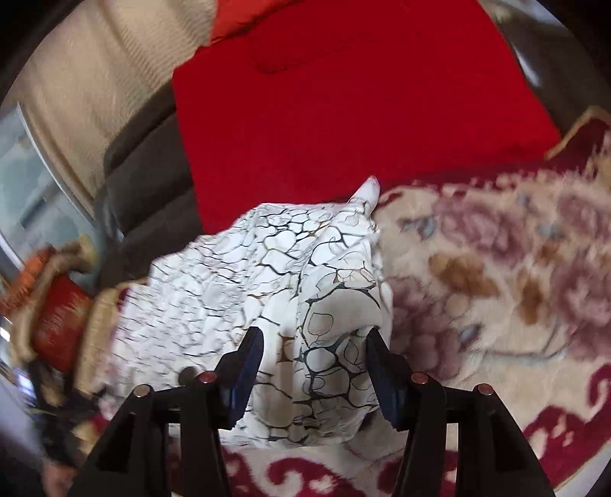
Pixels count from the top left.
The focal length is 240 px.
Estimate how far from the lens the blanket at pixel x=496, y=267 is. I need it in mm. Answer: 143
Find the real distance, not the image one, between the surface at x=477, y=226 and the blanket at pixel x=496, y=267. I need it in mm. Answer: 57
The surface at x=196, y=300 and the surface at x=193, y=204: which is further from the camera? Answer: surface at x=193, y=204
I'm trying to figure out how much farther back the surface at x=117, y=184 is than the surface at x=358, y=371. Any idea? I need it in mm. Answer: 421
